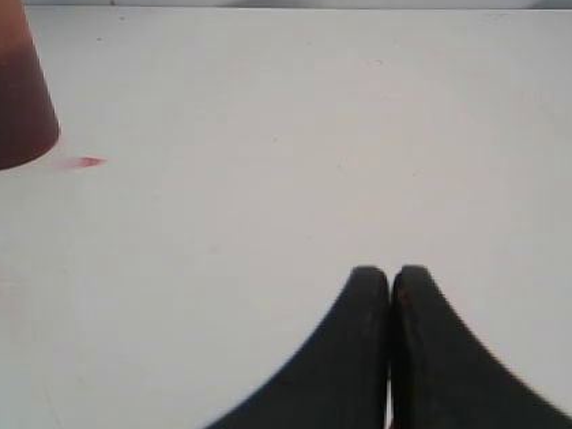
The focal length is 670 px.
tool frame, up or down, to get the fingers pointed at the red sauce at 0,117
It's down in the gripper's frame.
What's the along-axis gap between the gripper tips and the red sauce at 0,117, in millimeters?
327 millimeters in the pointing direction.
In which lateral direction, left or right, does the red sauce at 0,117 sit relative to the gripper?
For the red sauce at 0,117, it's left.
